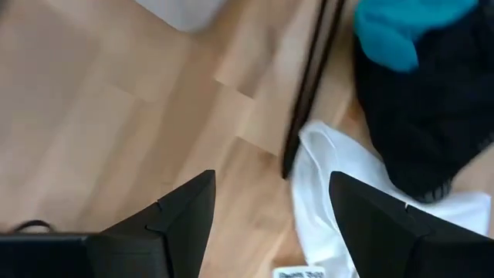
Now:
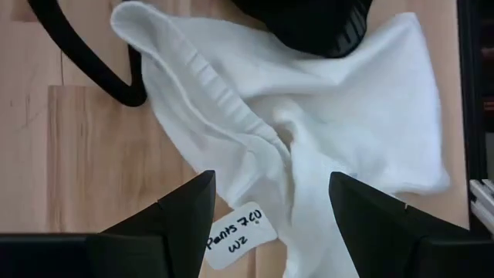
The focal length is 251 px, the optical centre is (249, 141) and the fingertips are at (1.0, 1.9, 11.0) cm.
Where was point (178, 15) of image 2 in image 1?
[330, 126]
